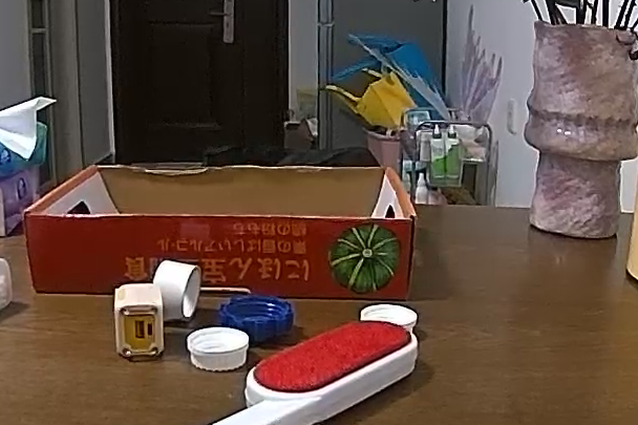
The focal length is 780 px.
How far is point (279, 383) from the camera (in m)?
0.440
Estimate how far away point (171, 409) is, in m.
0.471
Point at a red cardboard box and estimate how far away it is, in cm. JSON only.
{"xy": [221, 247], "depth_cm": 64.0}
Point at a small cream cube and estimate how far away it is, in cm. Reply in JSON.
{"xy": [140, 331], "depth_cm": 53.7}
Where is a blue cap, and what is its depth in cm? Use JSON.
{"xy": [255, 315], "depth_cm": 59.1}
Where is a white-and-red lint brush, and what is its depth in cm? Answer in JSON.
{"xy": [279, 409], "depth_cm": 42.2}
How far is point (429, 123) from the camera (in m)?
2.502
